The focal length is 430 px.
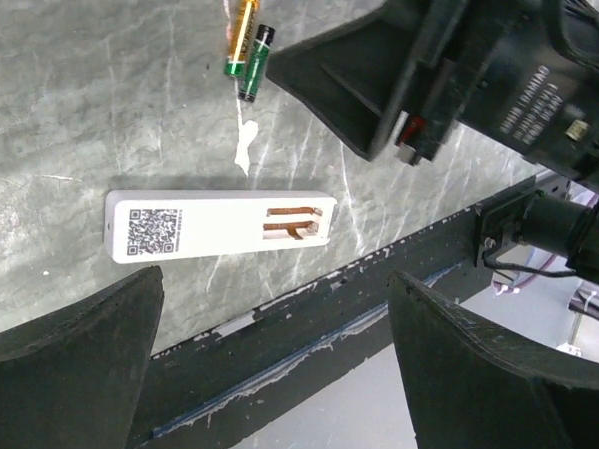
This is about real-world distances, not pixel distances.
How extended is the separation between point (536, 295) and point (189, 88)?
2.035 ft

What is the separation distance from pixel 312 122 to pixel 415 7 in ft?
0.43

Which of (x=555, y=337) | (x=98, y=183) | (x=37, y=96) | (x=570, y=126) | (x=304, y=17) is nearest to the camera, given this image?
(x=570, y=126)

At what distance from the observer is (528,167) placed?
50.1 cm

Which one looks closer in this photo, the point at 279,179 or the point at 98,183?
the point at 98,183

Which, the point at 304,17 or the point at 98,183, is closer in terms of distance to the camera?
the point at 98,183

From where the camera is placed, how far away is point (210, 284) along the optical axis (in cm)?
28.7

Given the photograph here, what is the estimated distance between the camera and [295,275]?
0.33 m

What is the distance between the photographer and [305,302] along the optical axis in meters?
0.35

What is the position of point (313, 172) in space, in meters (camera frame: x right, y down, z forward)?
(0.010, -0.037, 0.308)

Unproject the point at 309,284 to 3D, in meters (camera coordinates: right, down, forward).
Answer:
(0.008, 0.048, 0.345)

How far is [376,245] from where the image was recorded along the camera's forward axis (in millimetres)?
380

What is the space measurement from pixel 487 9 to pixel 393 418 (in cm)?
46.9

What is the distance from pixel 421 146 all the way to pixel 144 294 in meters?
0.13

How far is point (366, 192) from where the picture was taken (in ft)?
1.15

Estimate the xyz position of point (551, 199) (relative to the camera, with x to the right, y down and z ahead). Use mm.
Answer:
(286, -28, 494)

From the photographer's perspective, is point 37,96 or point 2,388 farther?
point 37,96

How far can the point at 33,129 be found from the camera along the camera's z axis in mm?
197

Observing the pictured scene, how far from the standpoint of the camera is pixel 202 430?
319 millimetres

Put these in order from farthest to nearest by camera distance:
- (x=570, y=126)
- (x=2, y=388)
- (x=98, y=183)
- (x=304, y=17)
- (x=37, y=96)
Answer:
(x=304, y=17) > (x=98, y=183) > (x=37, y=96) > (x=570, y=126) > (x=2, y=388)

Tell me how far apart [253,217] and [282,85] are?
0.08m

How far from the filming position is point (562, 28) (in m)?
0.15

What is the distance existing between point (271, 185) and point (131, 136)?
0.10m
